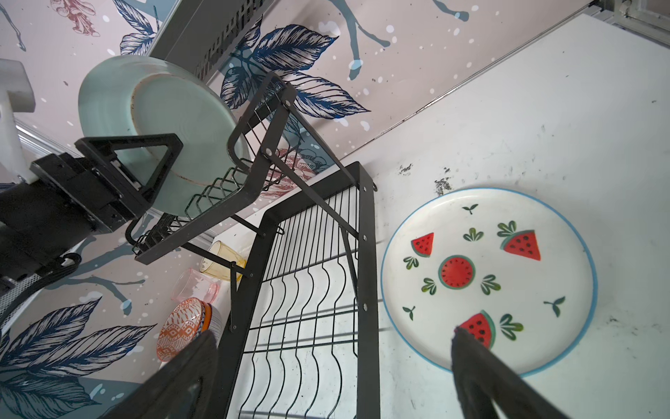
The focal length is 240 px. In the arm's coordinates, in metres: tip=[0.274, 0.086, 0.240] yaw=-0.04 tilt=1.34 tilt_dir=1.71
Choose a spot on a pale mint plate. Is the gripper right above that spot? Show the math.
Pale mint plate: pixel (174, 108)
Where the gripper would land: (481, 412)
Offset right in the picture ≈ -0.155 m
Offset up in the picture ≈ 0.245 m
Picture right, in the arm's axes = (cos(yaw), sin(yaw)) = (cos(-0.04), sin(-0.04)) = (0.999, -0.040)
Picture up, in the arm's axes = (-sin(yaw), cos(yaw)) = (0.040, 0.999)
Move = offset right · picture right + offset up · picture up = -0.155 · (0.999, -0.040) + 0.245 · (0.040, 0.999) = (-0.145, 0.251) m
Goal = tip + move = (0.274, 0.086) + (-0.145, 0.251) = (0.129, 0.337) m
Distance to move = √((-0.145)² + 0.251²) = 0.290 m
Lined up (within 0.02 m)? 0.290 ≥ 0.02, so no
